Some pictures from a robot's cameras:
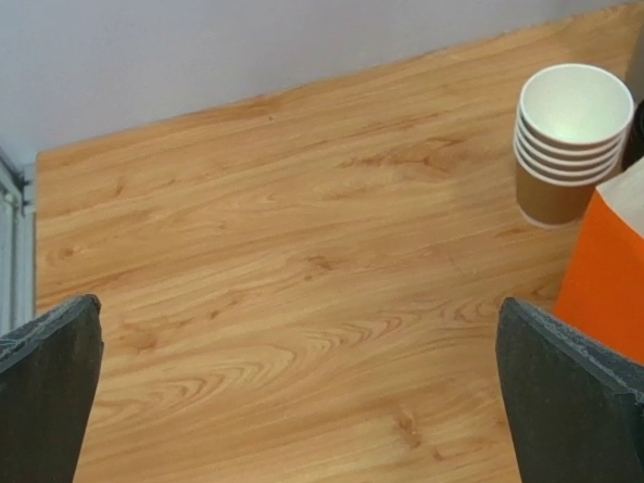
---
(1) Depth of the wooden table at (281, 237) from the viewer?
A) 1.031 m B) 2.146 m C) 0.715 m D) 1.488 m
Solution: C)
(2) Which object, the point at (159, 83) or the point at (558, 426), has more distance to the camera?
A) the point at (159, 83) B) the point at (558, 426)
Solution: A)
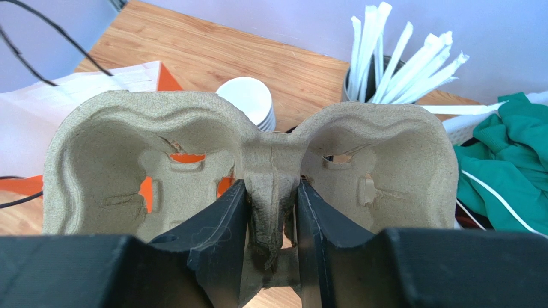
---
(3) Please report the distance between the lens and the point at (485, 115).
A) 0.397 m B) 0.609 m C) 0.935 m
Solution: A)
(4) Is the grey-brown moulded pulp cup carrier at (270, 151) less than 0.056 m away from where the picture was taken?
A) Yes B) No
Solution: B)
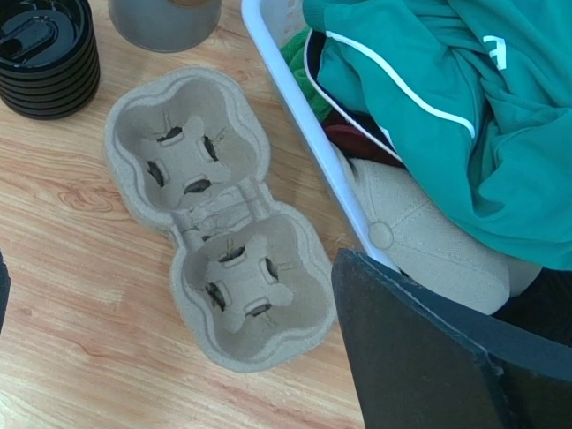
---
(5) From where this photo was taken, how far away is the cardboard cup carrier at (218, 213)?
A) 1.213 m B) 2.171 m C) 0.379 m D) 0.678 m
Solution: C)
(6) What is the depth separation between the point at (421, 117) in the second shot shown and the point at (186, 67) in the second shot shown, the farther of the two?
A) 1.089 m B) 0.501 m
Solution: B)
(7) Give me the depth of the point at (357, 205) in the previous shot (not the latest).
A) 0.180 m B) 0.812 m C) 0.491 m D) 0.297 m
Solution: A)
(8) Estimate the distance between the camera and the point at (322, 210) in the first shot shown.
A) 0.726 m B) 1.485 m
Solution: A)
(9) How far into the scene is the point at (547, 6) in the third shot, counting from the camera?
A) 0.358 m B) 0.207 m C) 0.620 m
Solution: A)
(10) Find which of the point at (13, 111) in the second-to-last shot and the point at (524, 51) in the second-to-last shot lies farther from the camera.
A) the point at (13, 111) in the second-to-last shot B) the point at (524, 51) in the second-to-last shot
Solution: B)
